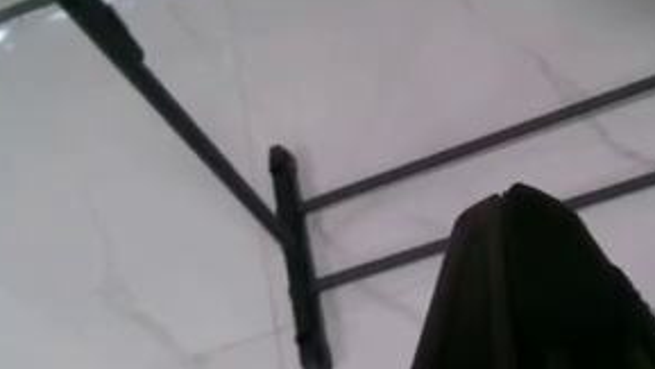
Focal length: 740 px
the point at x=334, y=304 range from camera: 1.1 metres
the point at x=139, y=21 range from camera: 1.6 metres
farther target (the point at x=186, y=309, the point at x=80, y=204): the point at x=80, y=204
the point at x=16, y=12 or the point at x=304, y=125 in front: the point at x=304, y=125
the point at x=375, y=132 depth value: 1.2 metres
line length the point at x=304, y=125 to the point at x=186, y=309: 0.4 metres
